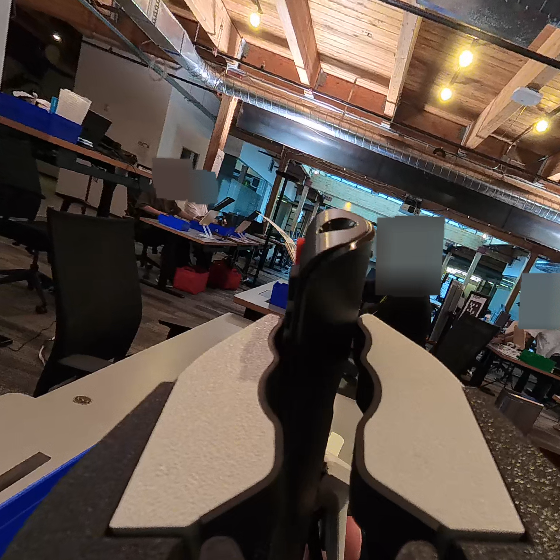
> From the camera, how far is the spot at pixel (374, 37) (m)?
4.80
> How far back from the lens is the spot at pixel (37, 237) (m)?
2.92
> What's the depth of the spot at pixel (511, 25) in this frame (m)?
2.21
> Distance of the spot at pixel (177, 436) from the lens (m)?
0.08
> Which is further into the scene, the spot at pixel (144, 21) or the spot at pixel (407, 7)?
spot at pixel (144, 21)
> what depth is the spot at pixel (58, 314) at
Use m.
1.24
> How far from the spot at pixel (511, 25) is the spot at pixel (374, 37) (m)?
2.89
